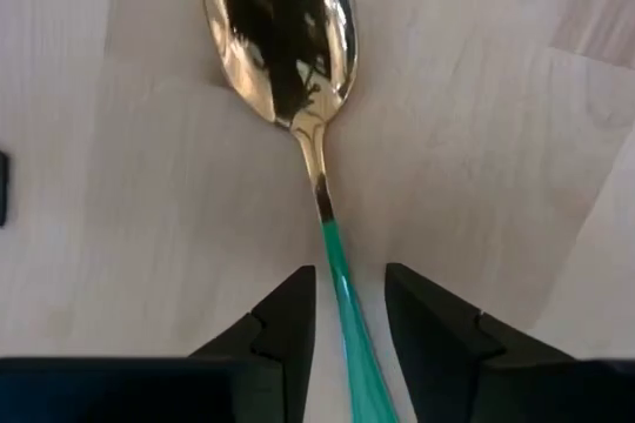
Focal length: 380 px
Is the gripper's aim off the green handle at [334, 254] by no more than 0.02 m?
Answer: yes
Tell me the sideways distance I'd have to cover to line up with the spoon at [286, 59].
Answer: For the spoon at [286, 59]: 0.017 m left.
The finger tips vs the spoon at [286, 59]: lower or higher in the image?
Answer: In the image, the finger tips appear lower than the spoon at [286, 59].
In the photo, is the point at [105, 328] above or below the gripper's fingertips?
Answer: The point at [105, 328] appears below the gripper's fingertips in the photo.
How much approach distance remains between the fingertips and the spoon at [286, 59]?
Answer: Roughly 0.008 m ahead of the tips.
